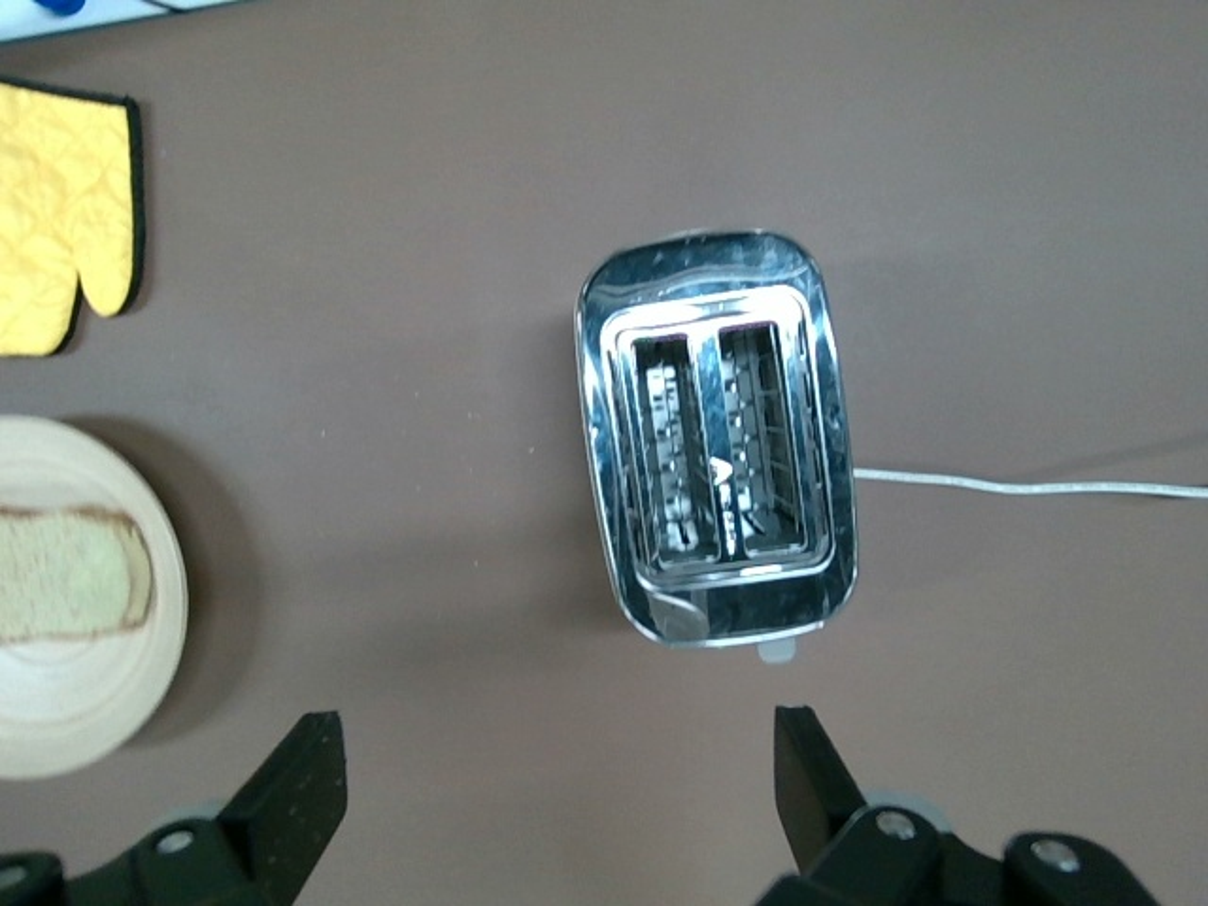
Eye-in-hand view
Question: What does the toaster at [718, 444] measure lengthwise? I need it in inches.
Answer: 9.8in end to end.

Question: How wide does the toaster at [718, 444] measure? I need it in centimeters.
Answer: Close to 15.6cm.

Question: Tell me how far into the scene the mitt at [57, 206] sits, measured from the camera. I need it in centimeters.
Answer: The depth is 61.3cm.

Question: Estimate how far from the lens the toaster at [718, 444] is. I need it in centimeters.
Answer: 43.7cm from the camera.

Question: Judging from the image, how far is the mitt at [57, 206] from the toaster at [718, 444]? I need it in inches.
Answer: 23.5in

